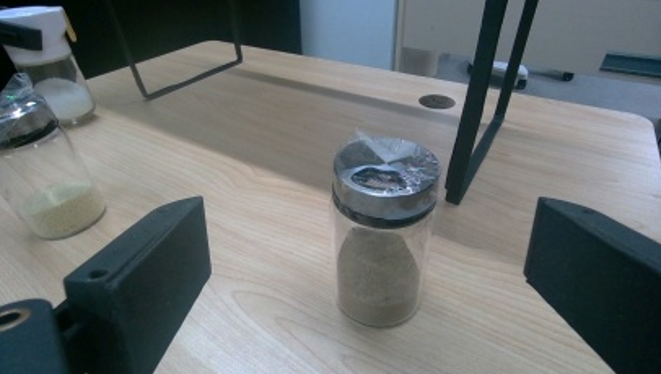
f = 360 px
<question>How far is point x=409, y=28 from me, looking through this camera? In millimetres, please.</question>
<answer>The camera sees point x=409, y=28 at a depth of 1649mm.</answer>
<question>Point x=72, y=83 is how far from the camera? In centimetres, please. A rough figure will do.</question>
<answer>From the lens, point x=72, y=83 is about 53cm away.</answer>
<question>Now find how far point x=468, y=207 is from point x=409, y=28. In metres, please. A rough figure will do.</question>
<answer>Measured in 3D, the distance from point x=409, y=28 to point x=468, y=207 is 1.51m.</answer>
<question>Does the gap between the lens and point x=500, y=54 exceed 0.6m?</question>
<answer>Yes.</answer>
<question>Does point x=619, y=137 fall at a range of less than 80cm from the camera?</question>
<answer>Yes.</answer>
